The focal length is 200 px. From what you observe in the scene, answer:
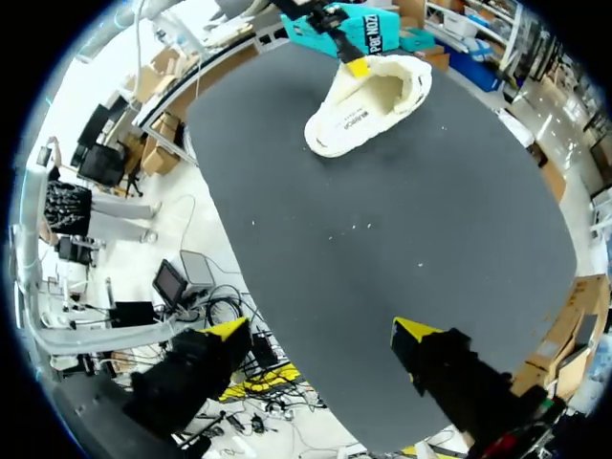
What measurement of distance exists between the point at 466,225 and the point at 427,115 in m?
0.241

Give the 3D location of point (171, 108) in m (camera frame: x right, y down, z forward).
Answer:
(-1.075, -0.990, 0.903)

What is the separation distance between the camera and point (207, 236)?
1.196 meters

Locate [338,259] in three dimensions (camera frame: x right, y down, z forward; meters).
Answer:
(0.028, 0.023, 0.295)

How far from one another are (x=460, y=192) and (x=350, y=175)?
0.641 feet

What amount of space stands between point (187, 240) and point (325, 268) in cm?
136.8

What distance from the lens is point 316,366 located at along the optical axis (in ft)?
0.896

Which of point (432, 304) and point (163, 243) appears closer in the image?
point (432, 304)

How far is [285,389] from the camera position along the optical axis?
0.972 meters

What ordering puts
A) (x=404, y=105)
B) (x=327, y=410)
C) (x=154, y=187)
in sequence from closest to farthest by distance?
(x=404, y=105) < (x=327, y=410) < (x=154, y=187)

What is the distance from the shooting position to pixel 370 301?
27.6 cm

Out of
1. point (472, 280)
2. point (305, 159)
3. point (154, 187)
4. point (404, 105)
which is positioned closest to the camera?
point (404, 105)

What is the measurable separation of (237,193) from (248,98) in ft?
1.012

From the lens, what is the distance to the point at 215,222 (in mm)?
1200

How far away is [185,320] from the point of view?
2.860ft

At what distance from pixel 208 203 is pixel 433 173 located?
1384 mm

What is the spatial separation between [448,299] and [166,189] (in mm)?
2122

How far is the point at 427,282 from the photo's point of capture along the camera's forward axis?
263mm

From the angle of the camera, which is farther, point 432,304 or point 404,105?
point 432,304

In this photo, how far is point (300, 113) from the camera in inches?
14.34

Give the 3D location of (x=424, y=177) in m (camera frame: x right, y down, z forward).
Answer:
(0.175, -0.112, 0.289)

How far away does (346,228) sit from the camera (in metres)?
0.301

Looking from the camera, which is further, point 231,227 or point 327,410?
point 327,410
